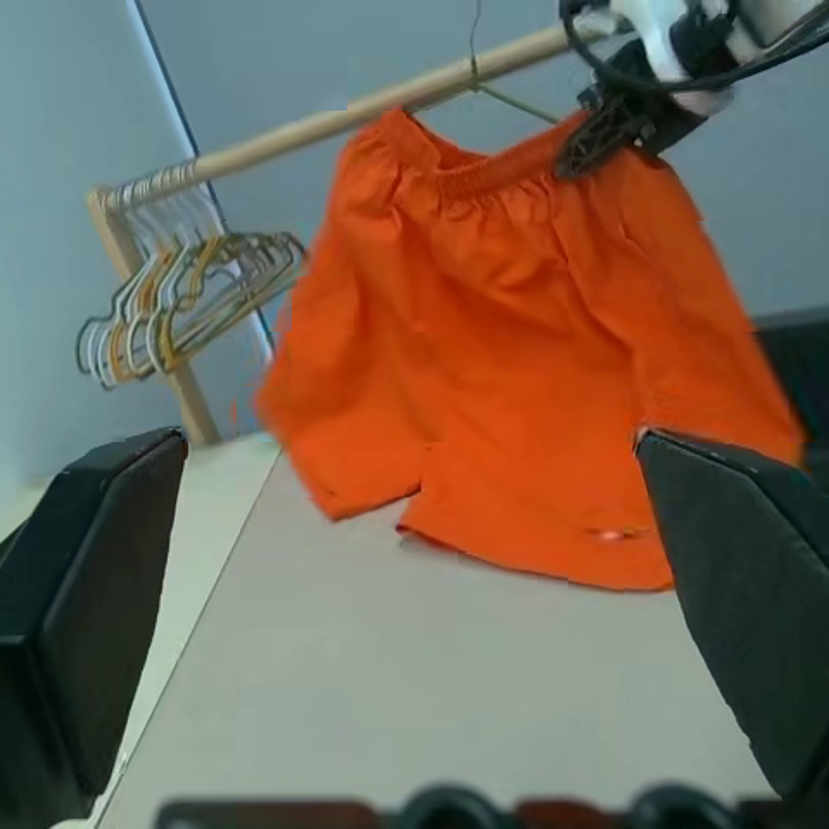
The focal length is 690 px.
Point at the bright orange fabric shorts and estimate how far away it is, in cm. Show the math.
Position in the image: (498, 318)
Edge pixels: (304, 276), (793, 416)
Span in pixels = √((793 - 304)² + (416 - 276)²) = 509 px
Physical span ≈ 36.9 cm
Depth = focal length · physical span / span in pixels = 690 · 36.9 / 509 = 50.0 cm
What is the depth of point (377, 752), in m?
0.349
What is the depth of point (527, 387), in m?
0.525
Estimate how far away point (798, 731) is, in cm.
6.9
